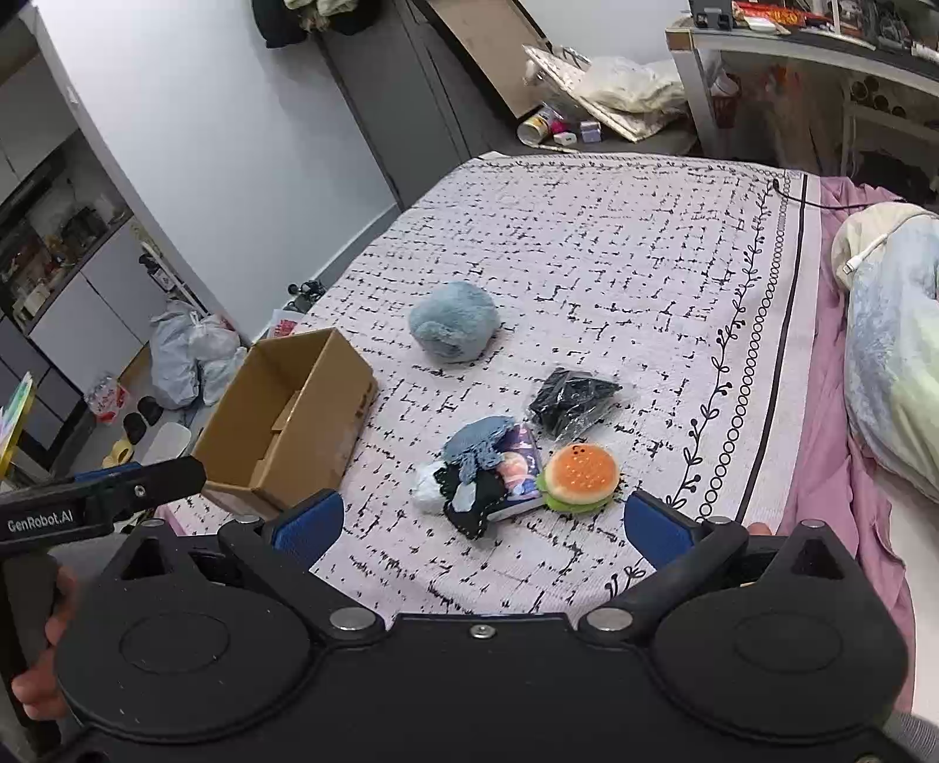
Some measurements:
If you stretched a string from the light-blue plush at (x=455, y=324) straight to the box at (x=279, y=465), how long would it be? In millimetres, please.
218

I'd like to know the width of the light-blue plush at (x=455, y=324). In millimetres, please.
90

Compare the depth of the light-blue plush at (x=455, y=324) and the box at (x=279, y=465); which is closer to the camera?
box

